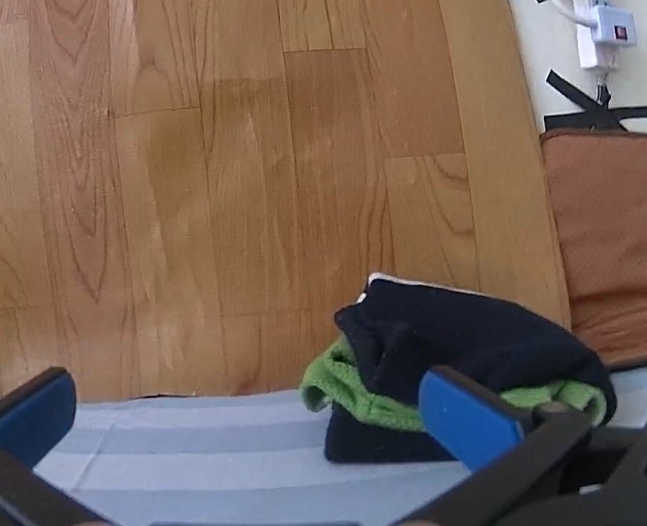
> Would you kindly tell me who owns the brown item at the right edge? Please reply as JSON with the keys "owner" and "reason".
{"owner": null, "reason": "The photo does not show who owns the brown item, so I can't tell."}
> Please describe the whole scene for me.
A wood-grain surface fills most of the view, with a striped pale blue cloth along the bottom edge. A stack of folded dark and green fabric rests where the two meet, between blue-tipped gripper fingers. On the right are a brown padded item, some black straps and a white electrical plug or adapter.
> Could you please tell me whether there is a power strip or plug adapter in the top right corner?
Yes, there is.
> I need to know: is the point near (x=197, y=122) nearer the camera than the striped tabletop cloth near (x=212, y=446) is? Format: JSON
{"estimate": false}
